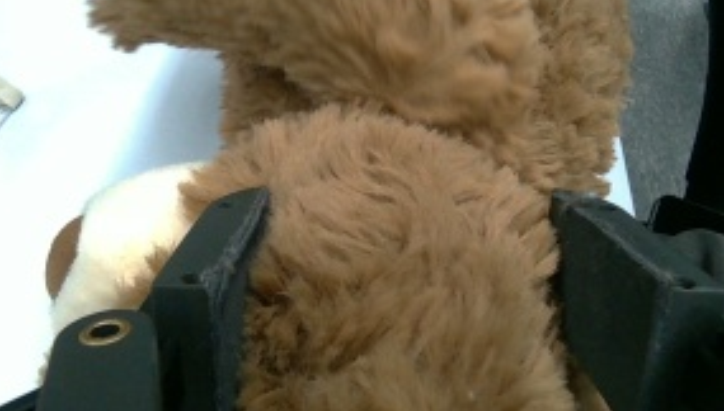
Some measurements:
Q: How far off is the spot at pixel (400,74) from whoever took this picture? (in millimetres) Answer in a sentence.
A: It's 117 mm away.
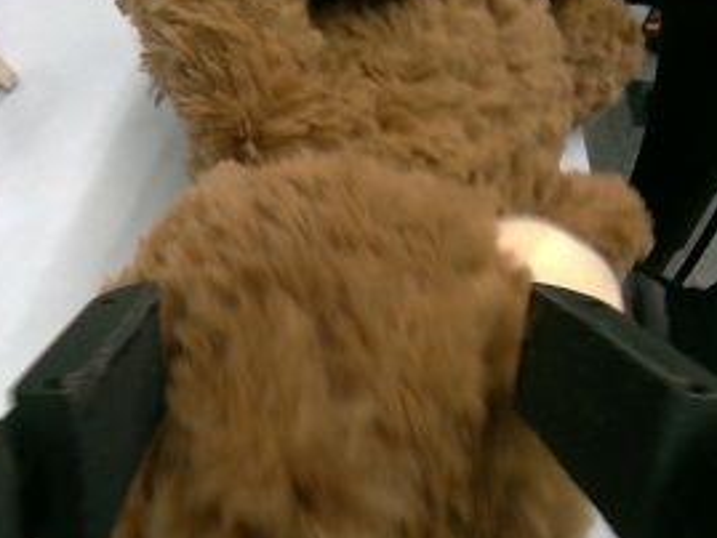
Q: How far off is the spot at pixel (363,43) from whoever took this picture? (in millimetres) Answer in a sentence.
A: It's 174 mm away.
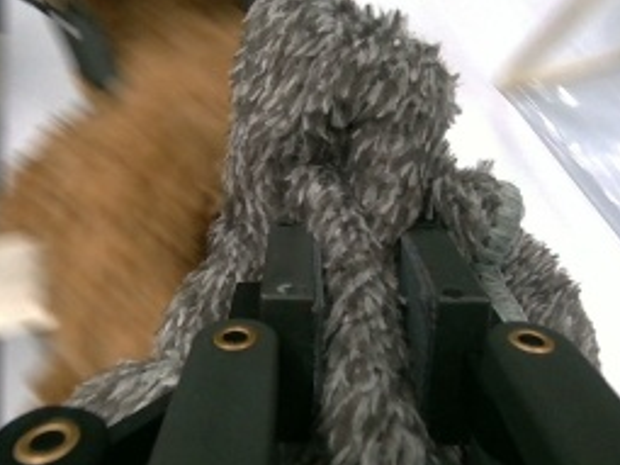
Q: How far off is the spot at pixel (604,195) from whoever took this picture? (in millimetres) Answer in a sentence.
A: It's 282 mm away.
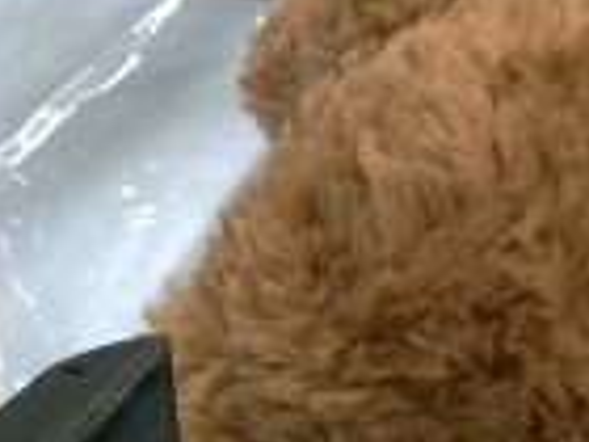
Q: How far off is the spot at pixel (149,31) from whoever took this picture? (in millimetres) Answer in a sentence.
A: It's 399 mm away.
